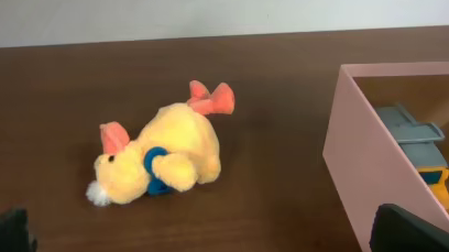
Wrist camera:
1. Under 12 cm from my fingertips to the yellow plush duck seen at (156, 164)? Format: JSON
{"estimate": false}
